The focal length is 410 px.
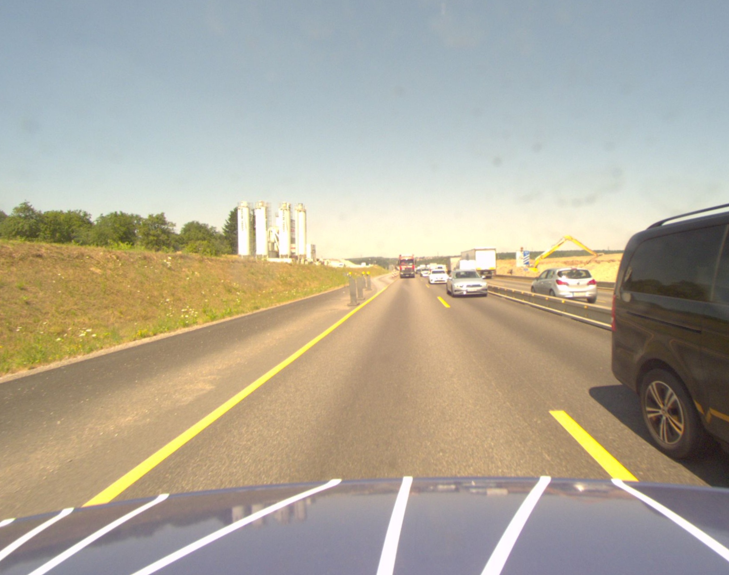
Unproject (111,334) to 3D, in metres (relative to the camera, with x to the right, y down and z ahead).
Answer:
(-7.81, 1.44, 13.78)

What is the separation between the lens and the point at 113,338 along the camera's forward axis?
11726 mm

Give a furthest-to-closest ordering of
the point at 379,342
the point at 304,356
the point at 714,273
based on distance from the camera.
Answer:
the point at 379,342 → the point at 304,356 → the point at 714,273

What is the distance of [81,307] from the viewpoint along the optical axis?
48.6 ft

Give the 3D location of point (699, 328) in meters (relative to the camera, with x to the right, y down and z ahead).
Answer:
(2.31, 0.28, 2.56)

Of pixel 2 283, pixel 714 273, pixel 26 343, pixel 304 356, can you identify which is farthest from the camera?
pixel 2 283

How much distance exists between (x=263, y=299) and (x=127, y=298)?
405 inches

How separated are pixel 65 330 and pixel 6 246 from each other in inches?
212

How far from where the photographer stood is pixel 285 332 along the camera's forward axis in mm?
11959

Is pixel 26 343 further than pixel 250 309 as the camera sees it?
No

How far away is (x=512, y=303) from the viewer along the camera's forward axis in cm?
1583

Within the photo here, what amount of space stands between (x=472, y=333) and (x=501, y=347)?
73.8 inches

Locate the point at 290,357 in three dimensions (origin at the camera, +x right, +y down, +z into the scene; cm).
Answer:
(-143, 139, 841)

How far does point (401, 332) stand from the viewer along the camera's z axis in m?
10.8

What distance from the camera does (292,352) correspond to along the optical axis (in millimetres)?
8820

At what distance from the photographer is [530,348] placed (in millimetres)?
7923

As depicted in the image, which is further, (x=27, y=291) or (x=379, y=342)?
(x=27, y=291)

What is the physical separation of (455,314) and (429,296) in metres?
8.81

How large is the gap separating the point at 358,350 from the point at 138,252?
1790cm

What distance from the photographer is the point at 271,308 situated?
853 inches

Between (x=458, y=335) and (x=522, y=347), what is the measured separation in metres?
2.07

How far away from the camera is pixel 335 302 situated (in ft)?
73.0
